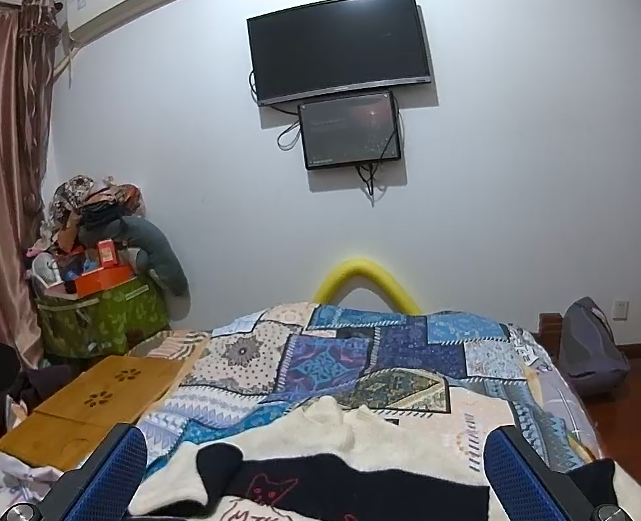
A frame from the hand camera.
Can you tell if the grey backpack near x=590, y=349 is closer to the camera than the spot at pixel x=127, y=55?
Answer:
Yes.
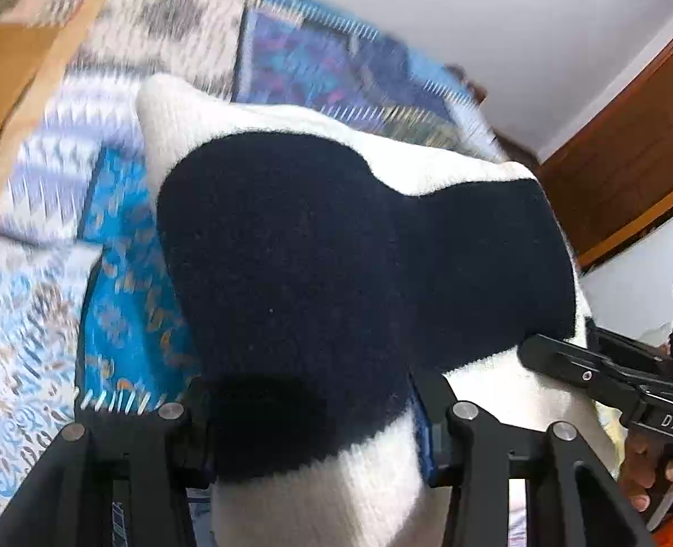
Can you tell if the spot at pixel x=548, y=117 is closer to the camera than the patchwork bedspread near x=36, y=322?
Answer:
No.
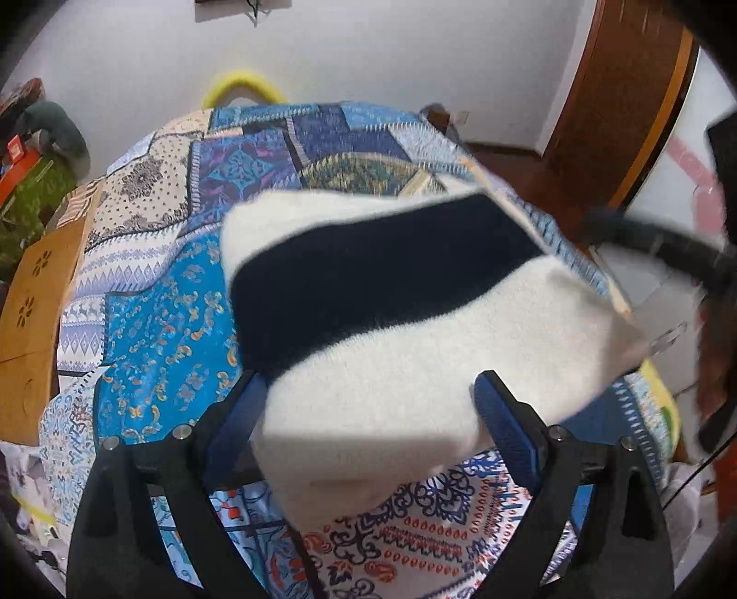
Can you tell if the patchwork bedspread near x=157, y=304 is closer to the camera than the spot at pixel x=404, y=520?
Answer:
No.
